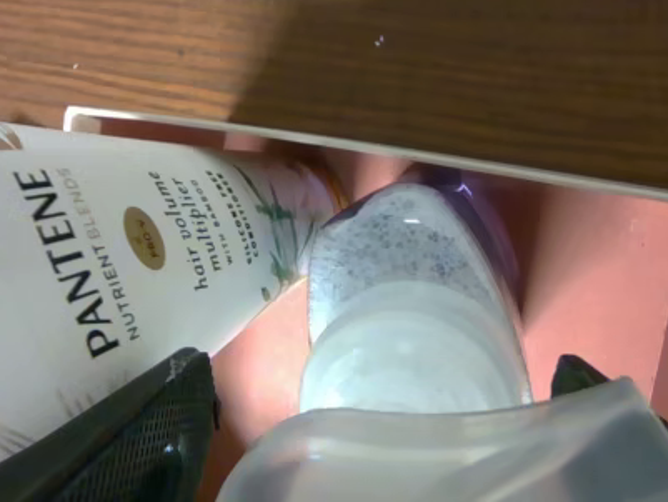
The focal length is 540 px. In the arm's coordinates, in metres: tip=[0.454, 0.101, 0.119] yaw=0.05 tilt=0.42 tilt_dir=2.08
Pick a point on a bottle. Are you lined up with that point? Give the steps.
Bottle: at (64, 254)
Spot straight below the gripper: (436, 270)
Gap right in the image ≈ -0.048 m
Gap up in the image ≈ 0.026 m
Image right, in the arm's axes = (cos(yaw), sin(yaw)) = (cos(0.05), sin(0.05)) = (0.999, 0.050)
Image up, in the arm's axes = (-sin(yaw), cos(yaw)) = (-0.050, 0.999)
Move = gap right * image right + gap up * image up = -0.048 * (0.999, 0.050) + 0.026 * (-0.050, 0.999) = (-0.049, 0.024) m
Target = tip + move = (0.454, 0.101) + (-0.049, 0.024) = (0.405, 0.125) m
Length of the move = sqrt((-0.049)^2 + 0.024^2) = 0.055 m
Lined up (within 0.02 m)? 0.055 >= 0.02, so no
